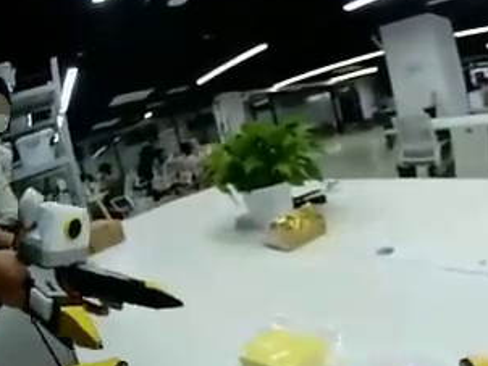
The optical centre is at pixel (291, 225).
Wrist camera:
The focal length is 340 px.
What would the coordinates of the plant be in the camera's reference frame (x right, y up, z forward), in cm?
(-6.3, 16.5, 92.6)
